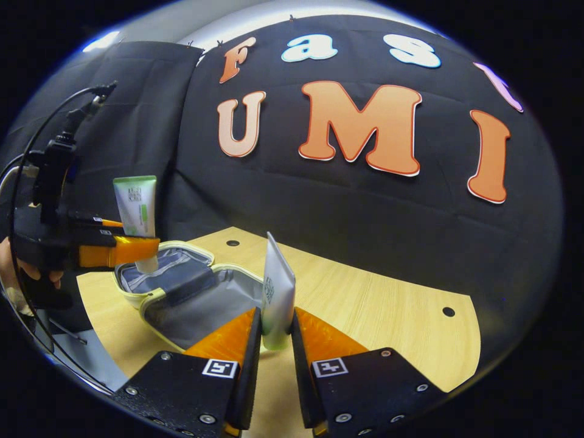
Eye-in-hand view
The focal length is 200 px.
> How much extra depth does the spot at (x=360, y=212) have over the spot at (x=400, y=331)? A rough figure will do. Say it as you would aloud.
Twenty-one centimetres
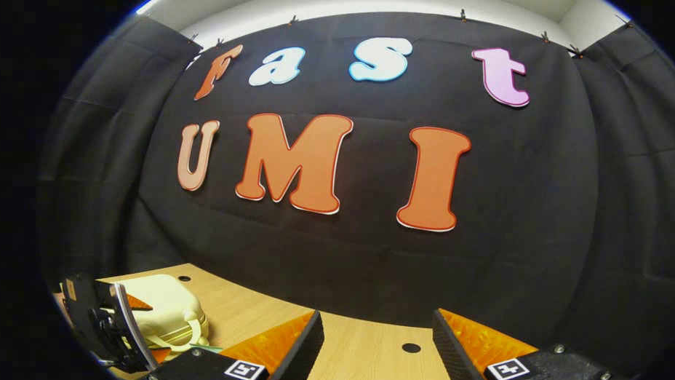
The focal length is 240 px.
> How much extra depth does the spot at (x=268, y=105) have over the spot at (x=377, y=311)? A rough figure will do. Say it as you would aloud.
Eleven centimetres
